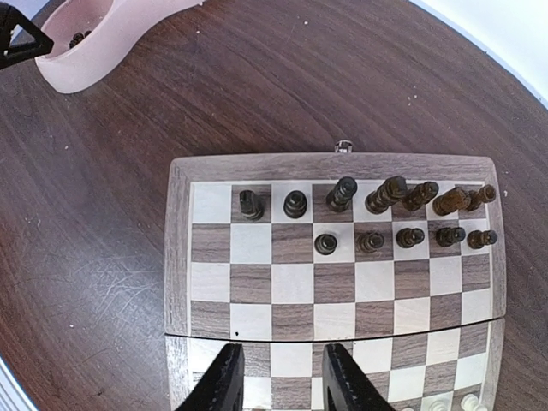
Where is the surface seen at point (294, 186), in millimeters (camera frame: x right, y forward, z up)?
(13, 220, 13)

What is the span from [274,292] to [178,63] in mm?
251

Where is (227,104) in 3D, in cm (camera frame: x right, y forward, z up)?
(-4.9, 26.4, 9.3)

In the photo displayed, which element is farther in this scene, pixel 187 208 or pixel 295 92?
pixel 295 92

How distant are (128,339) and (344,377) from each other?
0.770 ft

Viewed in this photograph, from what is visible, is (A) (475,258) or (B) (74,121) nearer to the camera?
(A) (475,258)

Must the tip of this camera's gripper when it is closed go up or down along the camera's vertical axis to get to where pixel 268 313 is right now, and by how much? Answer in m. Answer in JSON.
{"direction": "down", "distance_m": 0.026}

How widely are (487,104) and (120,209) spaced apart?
400 mm

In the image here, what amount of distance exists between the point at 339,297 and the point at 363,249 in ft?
0.13

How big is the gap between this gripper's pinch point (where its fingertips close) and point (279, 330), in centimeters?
11.3

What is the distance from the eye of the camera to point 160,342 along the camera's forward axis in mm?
223

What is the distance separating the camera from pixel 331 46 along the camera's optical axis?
27.2 cm

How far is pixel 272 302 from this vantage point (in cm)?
20.3

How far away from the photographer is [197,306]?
204 millimetres

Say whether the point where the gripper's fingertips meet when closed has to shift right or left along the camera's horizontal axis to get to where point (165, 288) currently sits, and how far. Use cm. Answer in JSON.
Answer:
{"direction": "left", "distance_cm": 8.9}

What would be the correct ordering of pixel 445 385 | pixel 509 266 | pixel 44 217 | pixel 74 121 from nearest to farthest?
1. pixel 445 385
2. pixel 509 266
3. pixel 44 217
4. pixel 74 121

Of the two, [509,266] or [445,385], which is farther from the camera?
[509,266]

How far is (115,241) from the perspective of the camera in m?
0.24

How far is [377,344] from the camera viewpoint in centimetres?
19.2

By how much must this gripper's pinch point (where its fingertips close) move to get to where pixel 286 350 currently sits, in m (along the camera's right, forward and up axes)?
(0.004, 0.103, -0.054)

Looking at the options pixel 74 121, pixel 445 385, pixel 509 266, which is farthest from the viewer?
pixel 74 121

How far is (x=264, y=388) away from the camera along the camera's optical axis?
7.46 inches

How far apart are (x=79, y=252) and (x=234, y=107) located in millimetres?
213

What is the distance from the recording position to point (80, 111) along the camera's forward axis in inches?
10.84

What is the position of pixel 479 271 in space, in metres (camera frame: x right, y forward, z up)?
(0.166, 0.197, -0.057)

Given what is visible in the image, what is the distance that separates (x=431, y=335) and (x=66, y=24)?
555mm

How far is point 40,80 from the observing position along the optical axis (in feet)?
0.96
